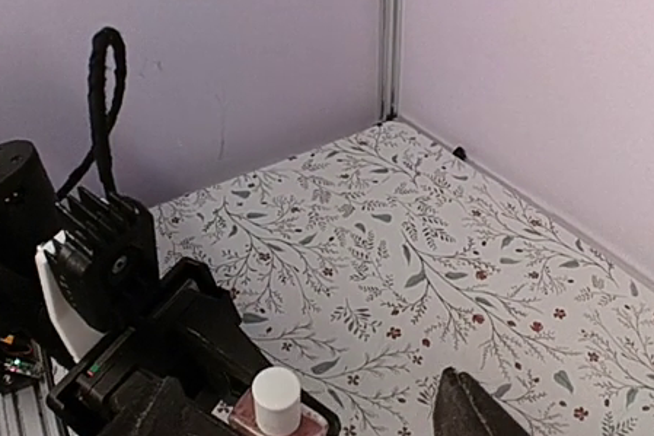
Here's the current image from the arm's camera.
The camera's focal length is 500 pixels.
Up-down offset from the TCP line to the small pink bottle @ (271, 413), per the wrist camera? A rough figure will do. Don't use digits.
Down by five centimetres.
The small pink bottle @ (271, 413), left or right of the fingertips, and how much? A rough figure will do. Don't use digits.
Left by one centimetre.
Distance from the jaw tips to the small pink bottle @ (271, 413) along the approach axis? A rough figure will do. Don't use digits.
Three centimetres.
